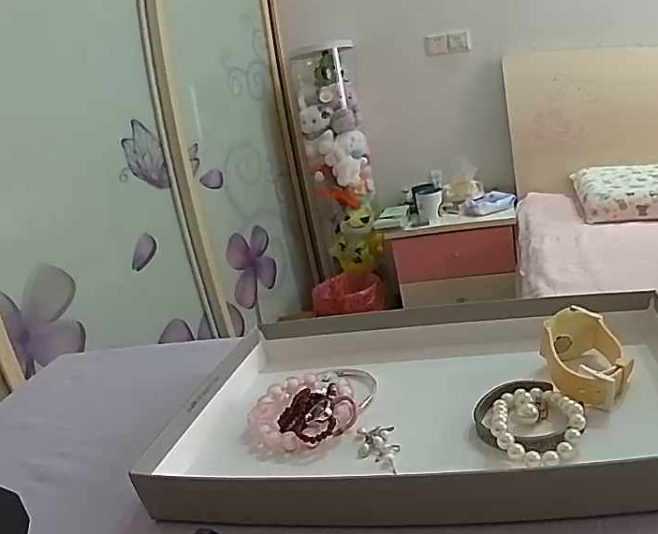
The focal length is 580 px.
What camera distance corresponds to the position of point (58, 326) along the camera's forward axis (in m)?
1.151

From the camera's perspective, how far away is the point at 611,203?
1.644 metres

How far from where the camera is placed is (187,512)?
0.299 metres

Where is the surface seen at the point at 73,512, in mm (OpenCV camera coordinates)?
(-183, 153, 342)

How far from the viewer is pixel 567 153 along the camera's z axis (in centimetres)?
203.4

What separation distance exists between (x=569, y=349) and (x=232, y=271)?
1.560 metres

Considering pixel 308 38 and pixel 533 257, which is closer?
pixel 533 257

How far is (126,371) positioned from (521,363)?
390mm

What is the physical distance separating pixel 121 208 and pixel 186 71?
53.3cm

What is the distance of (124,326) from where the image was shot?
4.480ft

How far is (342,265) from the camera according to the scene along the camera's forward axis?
90.49 inches

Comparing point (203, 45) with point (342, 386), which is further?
point (203, 45)

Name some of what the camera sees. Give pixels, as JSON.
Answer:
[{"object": "pink round-bead bracelet", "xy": [271, 426]}, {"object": "wide strap", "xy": [585, 356]}, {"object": "thin silvery bangle", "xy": [362, 382]}, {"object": "white pearl bracelet", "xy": [535, 428]}, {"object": "dark metal bangle", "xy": [489, 400]}]

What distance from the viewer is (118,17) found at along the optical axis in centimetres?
140.5

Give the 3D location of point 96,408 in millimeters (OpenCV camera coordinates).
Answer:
(-220, 118, 495)

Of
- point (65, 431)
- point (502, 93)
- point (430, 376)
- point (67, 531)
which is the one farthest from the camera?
point (502, 93)

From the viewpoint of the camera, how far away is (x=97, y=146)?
1.341m

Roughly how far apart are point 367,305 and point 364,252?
0.876ft
